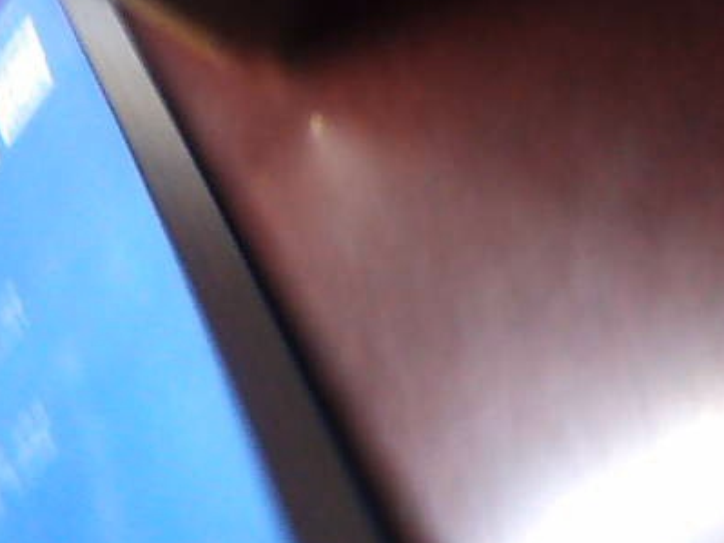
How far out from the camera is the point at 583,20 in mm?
118

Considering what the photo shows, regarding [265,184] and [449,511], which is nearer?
[449,511]

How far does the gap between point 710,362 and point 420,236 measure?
50mm

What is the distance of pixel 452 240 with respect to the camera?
0.411ft

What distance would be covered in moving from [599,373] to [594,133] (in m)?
0.033

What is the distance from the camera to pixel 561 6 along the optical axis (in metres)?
0.121

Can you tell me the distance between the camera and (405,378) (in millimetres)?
125

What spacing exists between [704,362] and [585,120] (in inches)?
1.48

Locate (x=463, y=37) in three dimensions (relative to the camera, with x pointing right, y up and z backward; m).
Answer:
(0.016, 0.038, -0.133)

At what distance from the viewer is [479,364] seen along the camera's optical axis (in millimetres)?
117

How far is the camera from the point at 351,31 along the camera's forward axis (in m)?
0.153

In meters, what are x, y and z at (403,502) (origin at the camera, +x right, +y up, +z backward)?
(0.006, -0.033, -0.119)

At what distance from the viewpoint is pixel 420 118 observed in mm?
136

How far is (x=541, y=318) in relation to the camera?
11.2 centimetres

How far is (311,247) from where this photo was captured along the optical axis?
148mm

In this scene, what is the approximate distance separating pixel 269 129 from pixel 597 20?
71 millimetres

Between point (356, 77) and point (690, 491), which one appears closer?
point (690, 491)

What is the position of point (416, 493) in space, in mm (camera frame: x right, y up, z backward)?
(8, -32, -118)

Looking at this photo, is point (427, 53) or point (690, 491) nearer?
point (690, 491)

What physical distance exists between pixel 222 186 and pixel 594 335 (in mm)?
87

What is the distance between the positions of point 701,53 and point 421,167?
0.149ft
